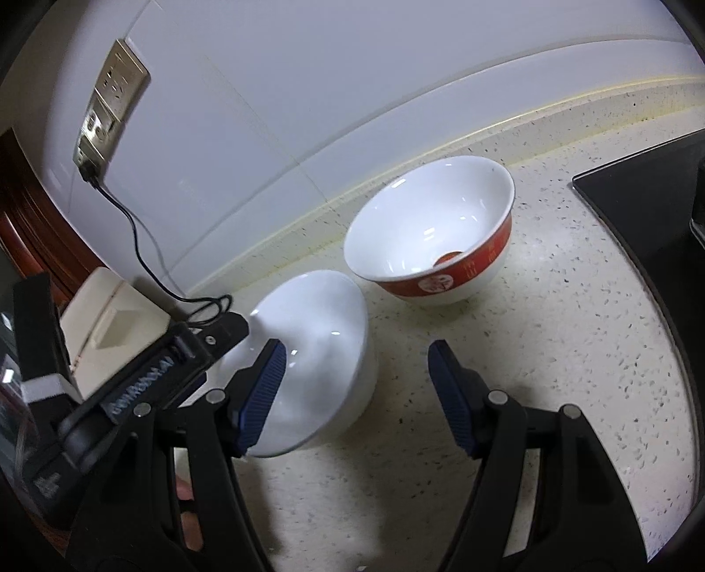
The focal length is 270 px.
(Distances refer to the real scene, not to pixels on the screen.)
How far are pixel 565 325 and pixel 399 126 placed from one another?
198 millimetres

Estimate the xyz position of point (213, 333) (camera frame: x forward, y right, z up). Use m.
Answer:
(0.129, -0.077, -0.029)

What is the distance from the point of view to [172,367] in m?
0.09

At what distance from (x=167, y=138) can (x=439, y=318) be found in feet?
1.06

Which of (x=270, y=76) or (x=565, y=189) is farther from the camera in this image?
(x=270, y=76)

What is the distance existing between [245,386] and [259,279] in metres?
0.28

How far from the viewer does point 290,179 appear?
253 mm

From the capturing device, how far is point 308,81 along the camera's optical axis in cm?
18.0

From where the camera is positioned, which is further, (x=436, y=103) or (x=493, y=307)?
(x=436, y=103)

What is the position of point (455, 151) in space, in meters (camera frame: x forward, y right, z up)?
(0.203, 0.087, 0.113)

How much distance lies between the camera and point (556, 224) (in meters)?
0.13

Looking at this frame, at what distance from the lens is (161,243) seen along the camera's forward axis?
33.4 cm

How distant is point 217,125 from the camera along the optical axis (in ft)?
0.69

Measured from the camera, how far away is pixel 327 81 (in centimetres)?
18.0

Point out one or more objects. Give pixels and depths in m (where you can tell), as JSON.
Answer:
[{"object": "wall socket", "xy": [110, 101]}, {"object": "black cooktop", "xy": [651, 203]}, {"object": "red-banded bowl", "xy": [434, 232], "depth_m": 0.185}, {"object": "plain white bowl", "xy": [317, 347]}, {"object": "pale speckled countertop", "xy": [550, 352], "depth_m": 0.098}]

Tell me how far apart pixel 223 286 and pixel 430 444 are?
1.183 feet

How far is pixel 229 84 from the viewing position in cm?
17.9

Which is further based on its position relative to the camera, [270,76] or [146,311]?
[146,311]
